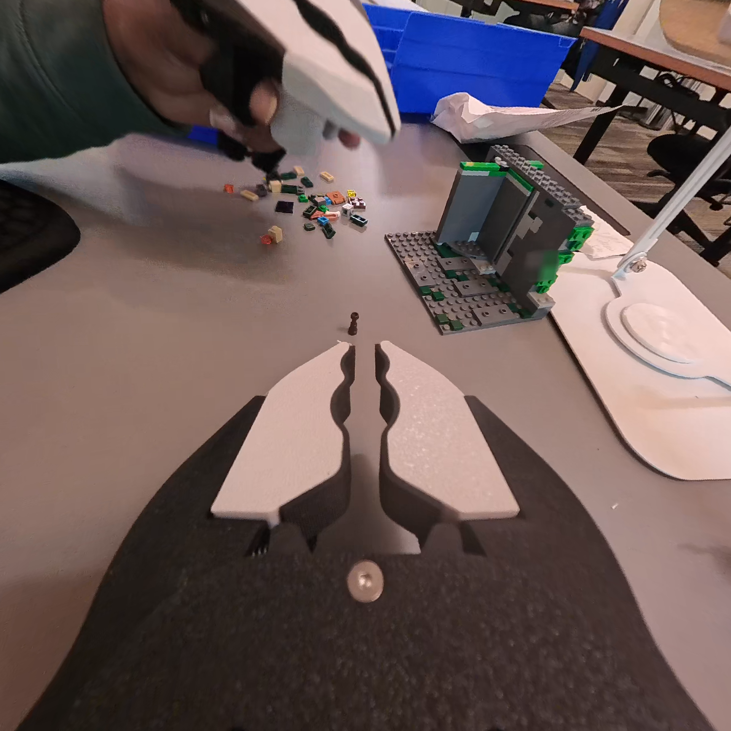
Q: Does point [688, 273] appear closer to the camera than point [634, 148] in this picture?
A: Yes.
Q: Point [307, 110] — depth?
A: 6.3 inches.
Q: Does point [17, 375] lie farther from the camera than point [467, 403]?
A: Yes.
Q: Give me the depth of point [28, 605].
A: 4.6 inches.
